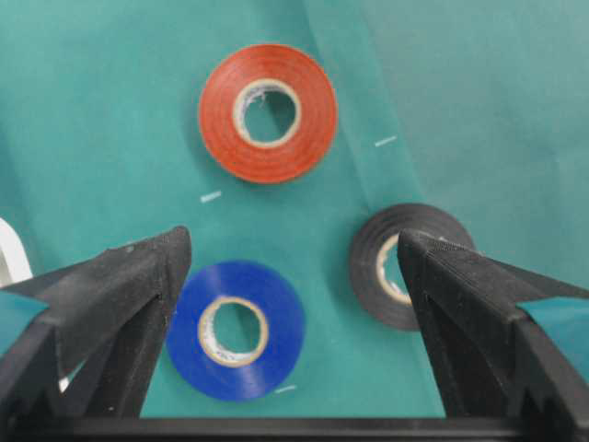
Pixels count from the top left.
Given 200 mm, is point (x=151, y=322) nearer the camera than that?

yes

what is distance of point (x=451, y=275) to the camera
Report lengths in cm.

Point (x=451, y=275) sits about 11.2 cm away.

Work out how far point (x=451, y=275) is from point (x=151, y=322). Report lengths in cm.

My estimate is 6.7 cm.

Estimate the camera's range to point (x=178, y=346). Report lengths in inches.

Estimated at 12.7 in.

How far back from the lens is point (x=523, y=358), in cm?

Estimated at 8.3 cm.

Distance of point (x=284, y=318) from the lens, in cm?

Somewhere near 31.6 cm.

